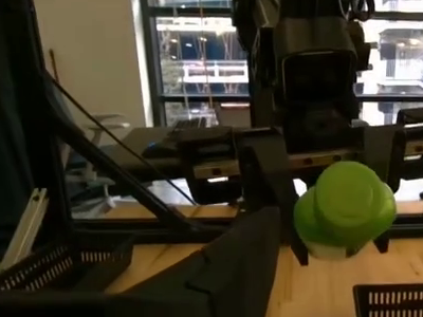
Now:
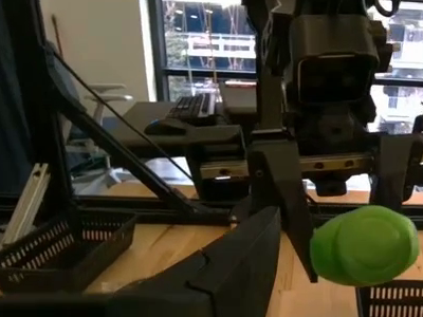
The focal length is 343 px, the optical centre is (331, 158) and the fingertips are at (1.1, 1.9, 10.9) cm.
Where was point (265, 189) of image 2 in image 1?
[255, 184]
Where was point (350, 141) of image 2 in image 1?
[335, 135]
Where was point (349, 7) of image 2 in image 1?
[327, 11]
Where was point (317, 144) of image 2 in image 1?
[304, 141]
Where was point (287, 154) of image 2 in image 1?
[274, 147]
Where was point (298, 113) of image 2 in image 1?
[285, 111]
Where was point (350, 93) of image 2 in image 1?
[333, 92]
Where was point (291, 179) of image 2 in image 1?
[279, 170]
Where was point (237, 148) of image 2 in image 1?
[228, 148]
